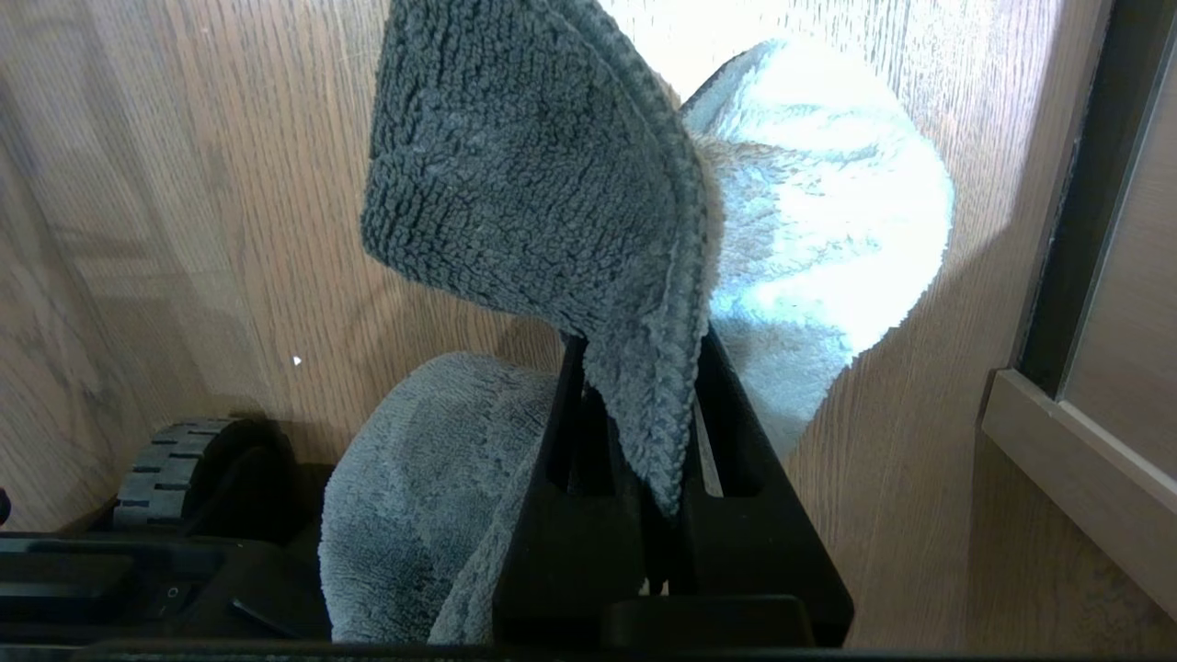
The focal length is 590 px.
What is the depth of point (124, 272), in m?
0.501
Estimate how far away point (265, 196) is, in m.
0.468
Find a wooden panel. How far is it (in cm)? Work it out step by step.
Location: (1085, 460)
Opposite edges: (1067, 515), (1132, 450)
Size in the image = √((1132 - 1067)² + (515 - 450)²) = 92 px
Actual size ≈ 6.6 cm
Distance from the camera = focal length × actual size / size in the image = 590 × 6.6 / 92 = 42.3 cm
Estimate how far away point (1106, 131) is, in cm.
40.3
